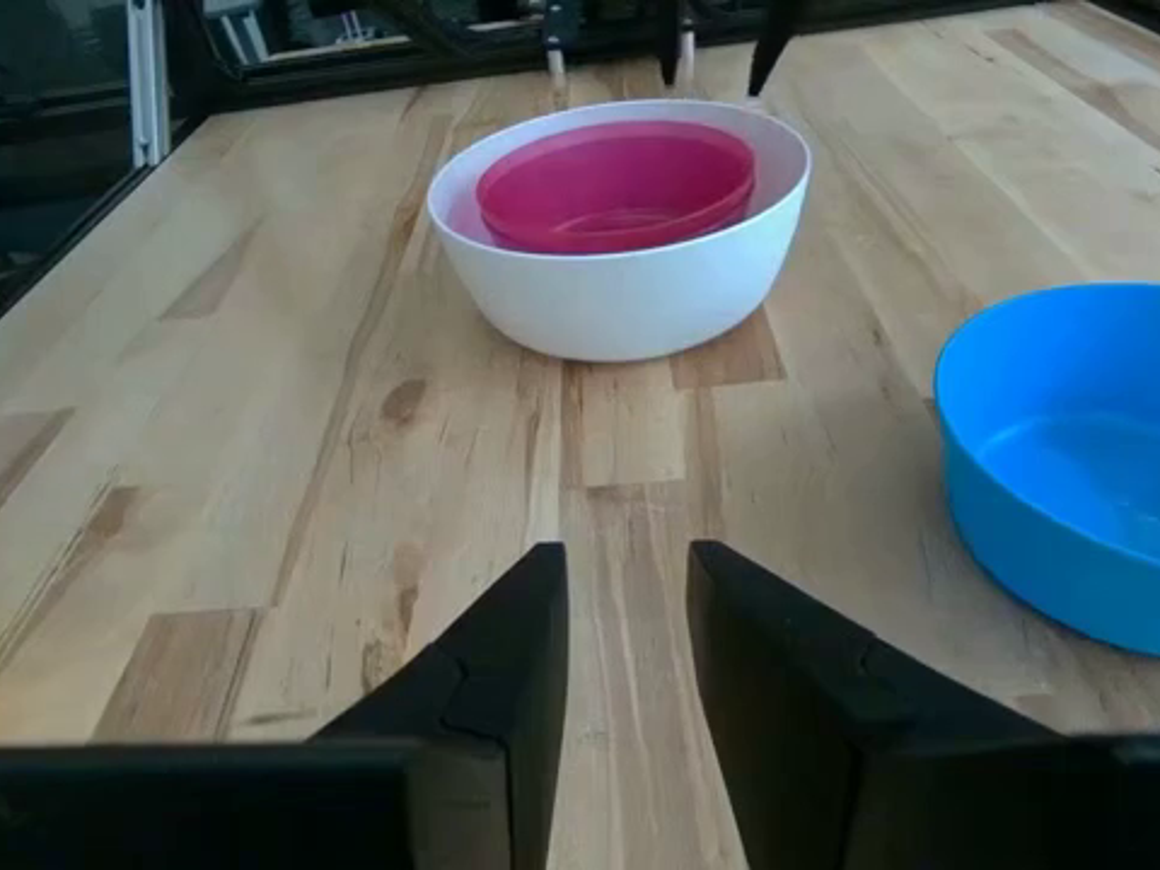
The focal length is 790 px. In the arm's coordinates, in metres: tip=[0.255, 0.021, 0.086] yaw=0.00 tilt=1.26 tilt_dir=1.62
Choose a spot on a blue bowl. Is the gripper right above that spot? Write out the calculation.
Blue bowl: pixel (1141, 472)
Going straight down, the gripper lands: below the image
Offset right in the image ≈ 0.163 m
Offset up in the image ≈ 0.112 m
Image right, in the arm's axes = (cos(yaw), sin(yaw)) = (cos(0.00), sin(0.00)) = (1.000, 0.000)
Image up, in the arm's axes = (-sin(yaw), cos(yaw)) = (0.000, 1.000)
Move = offset right × image right + offset up × image up = 0.163 × (1.000, 0.000) + 0.112 × (0.000, 1.000) = (0.163, 0.112) m
Goal = tip + move = (0.255, 0.021) + (0.163, 0.112) = (0.418, 0.133) m
Distance to move = √(0.163² + 0.112²) = 0.198 m
Lined up (within 0.02 m)? 0.198 ≥ 0.02, so no
